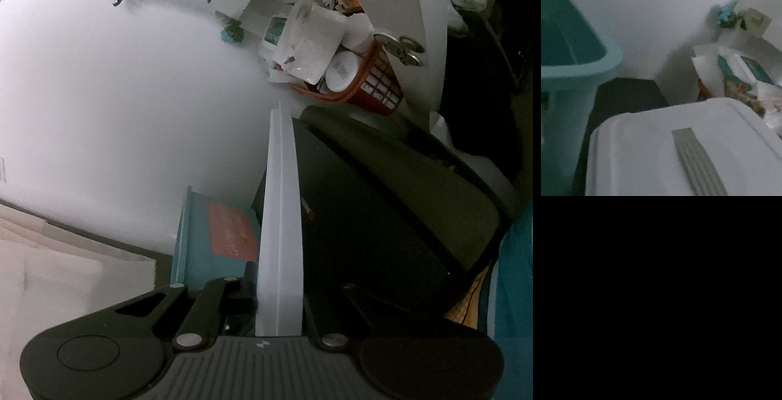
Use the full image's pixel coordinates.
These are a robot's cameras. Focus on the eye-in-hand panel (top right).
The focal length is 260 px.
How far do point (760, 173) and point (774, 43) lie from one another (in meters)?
0.278

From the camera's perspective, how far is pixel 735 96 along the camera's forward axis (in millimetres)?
403

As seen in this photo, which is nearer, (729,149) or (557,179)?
(557,179)

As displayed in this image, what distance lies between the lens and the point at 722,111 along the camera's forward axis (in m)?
0.278

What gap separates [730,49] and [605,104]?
9.95 inches

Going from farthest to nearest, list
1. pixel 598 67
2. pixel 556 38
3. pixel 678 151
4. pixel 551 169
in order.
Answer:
pixel 556 38, pixel 678 151, pixel 551 169, pixel 598 67

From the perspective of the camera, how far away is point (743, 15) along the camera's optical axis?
47.5cm

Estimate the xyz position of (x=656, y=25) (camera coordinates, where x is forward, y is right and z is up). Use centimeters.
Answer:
(49.1, -0.9, 14.2)

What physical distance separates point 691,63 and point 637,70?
0.400 feet

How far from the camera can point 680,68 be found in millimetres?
569

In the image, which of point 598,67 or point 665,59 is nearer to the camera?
point 598,67

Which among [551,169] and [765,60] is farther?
[765,60]

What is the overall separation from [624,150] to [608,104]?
17.5cm

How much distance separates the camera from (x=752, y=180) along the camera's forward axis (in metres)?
0.192

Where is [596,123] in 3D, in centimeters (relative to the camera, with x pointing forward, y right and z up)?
(33.7, -8.7, -3.2)

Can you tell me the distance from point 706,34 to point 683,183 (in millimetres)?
413

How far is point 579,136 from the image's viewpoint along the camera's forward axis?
0.583 feet

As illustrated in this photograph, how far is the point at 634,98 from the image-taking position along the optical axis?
0.419 meters

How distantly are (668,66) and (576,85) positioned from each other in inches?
17.09

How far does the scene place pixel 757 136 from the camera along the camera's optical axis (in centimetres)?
24.2

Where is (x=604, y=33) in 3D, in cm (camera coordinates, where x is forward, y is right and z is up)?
(18.9, -4.2, 5.0)

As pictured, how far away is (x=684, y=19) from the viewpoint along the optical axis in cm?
50.3

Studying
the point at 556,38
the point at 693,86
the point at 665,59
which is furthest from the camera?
the point at 693,86
